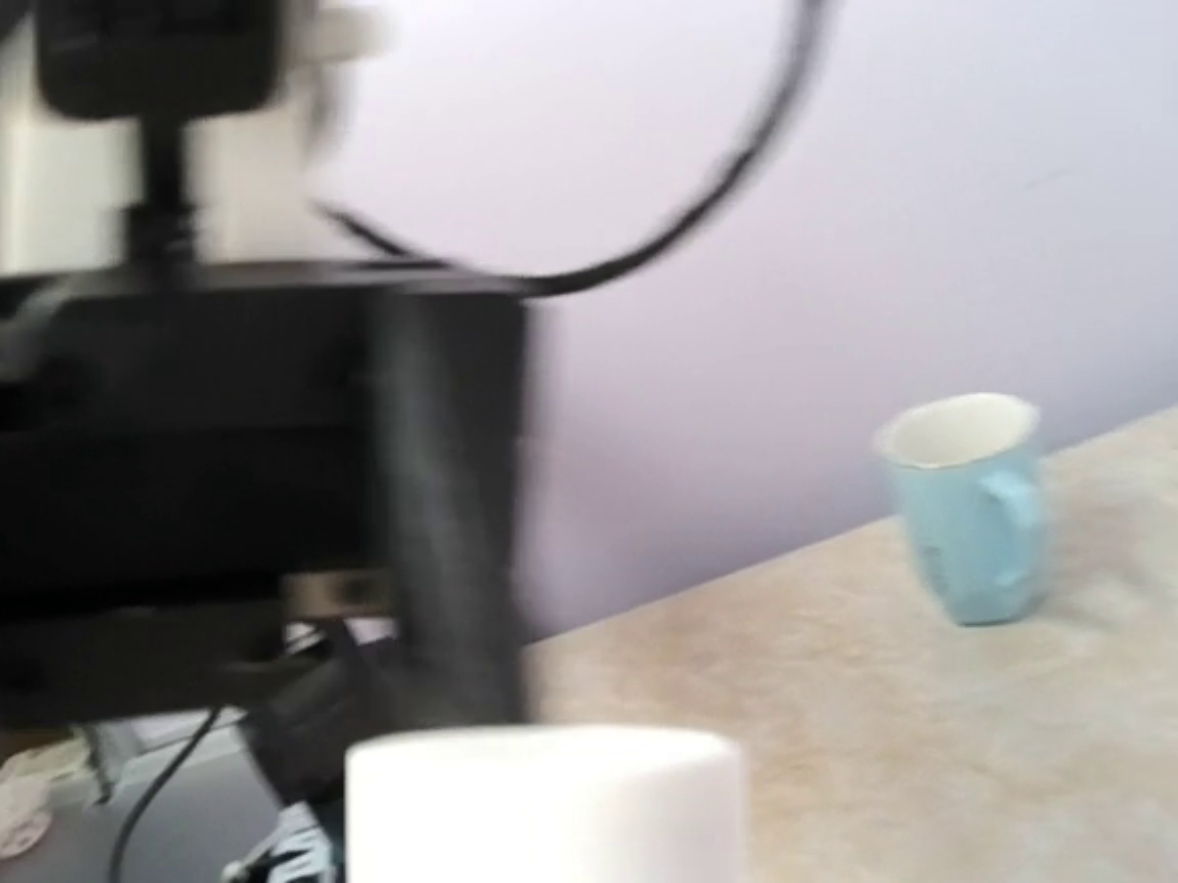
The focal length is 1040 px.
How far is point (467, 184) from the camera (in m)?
0.64
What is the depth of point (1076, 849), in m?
0.40
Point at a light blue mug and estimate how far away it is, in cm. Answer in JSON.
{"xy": [974, 577], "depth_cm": 53.1}
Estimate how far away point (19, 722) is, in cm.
14.7
